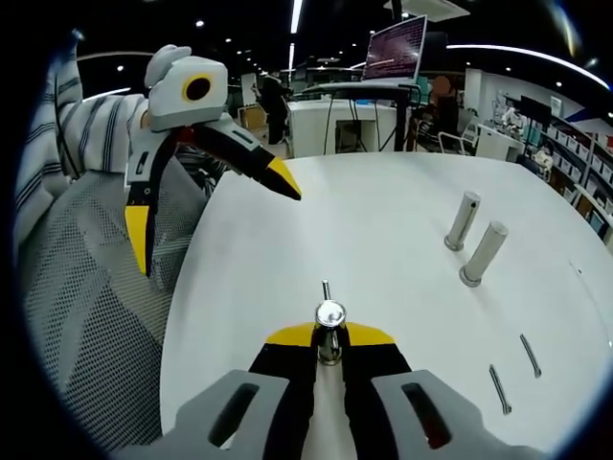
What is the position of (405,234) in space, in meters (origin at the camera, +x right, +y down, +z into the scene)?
(0.096, -0.001, 0.215)

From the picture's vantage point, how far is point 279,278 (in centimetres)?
17.7

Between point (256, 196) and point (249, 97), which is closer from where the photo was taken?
point (256, 196)

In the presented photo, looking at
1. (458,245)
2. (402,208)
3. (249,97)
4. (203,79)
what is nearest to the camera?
(203,79)

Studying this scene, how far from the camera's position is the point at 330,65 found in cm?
375.6

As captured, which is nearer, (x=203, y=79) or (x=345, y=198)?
(x=203, y=79)

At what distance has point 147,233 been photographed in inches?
3.88

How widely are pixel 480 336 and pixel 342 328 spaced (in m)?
0.12

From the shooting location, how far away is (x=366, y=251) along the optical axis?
19.8 centimetres

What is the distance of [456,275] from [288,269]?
0.538 ft

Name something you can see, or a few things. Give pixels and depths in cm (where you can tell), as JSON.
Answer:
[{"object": "metal pin", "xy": [330, 314]}, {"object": "white table", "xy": [383, 212], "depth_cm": 25.1}]

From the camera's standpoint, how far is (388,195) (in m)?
0.28

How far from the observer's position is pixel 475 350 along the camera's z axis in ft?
0.34

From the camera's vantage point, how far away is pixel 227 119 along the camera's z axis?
177mm

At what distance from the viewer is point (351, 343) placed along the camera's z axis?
0.08 m

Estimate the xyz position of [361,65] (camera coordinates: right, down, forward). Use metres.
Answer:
(1.034, -4.258, 3.716)

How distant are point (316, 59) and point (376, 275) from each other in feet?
18.27

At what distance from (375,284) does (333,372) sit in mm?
83
